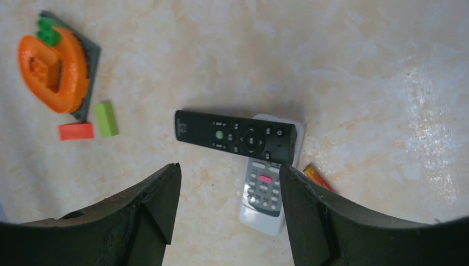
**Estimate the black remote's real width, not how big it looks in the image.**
3.7 centimetres

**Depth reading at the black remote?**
23.2 centimetres

